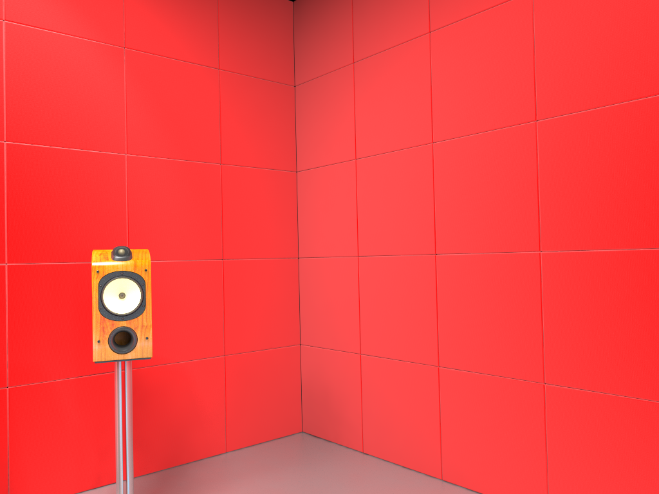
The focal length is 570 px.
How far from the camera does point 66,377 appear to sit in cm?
246

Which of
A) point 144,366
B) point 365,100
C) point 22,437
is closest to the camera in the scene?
point 22,437

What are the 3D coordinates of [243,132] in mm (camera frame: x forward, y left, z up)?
(3081, 464, 617)

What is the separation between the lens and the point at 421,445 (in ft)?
8.56

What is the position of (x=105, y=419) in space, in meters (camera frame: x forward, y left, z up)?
(2.56, 1.00, -0.77)

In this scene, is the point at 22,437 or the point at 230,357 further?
the point at 230,357

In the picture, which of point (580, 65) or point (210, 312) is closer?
point (580, 65)

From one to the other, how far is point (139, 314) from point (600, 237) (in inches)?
65.9

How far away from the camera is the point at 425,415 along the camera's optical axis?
8.51 feet

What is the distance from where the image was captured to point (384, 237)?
9.13ft

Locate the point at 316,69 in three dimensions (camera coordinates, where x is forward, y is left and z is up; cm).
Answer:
(317, 7, 98)

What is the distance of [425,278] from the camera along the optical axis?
8.50ft

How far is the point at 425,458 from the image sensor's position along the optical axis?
102 inches

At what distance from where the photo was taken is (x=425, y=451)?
8.51 ft

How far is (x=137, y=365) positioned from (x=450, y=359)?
1436 millimetres

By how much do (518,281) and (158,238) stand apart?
1653 mm

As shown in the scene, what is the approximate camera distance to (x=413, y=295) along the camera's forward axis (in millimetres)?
2646

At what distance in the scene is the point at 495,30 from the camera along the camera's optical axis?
231cm

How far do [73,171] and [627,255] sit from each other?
2.24 metres

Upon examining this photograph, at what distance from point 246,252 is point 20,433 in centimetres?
132

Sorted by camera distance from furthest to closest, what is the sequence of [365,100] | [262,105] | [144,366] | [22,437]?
1. [262,105]
2. [365,100]
3. [144,366]
4. [22,437]

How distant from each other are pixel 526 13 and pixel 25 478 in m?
2.73
